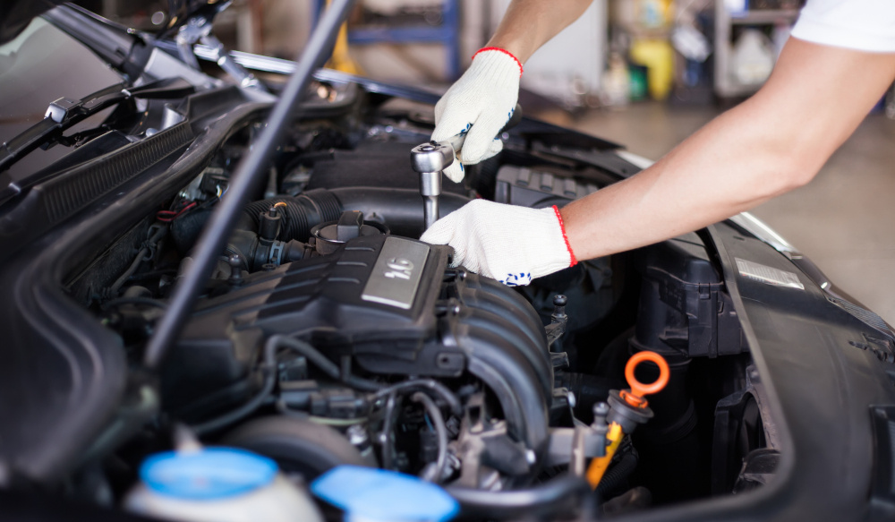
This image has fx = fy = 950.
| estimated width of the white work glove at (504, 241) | 3.7 inches. |
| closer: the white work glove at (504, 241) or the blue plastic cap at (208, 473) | The blue plastic cap. |
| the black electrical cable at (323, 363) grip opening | 0.5 inches. |
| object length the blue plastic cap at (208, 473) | 4.2 inches. |
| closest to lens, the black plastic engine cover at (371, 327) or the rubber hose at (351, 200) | The black plastic engine cover. |
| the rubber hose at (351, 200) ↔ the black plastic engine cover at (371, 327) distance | 18.0 inches. |
